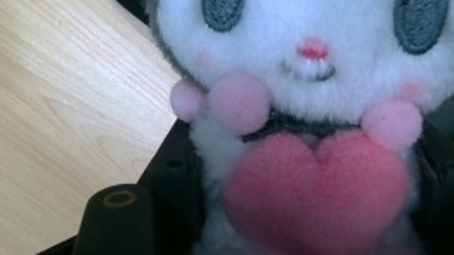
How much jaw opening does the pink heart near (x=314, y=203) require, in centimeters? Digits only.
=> 2.8
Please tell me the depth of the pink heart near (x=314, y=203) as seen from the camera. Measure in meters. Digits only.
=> 0.066
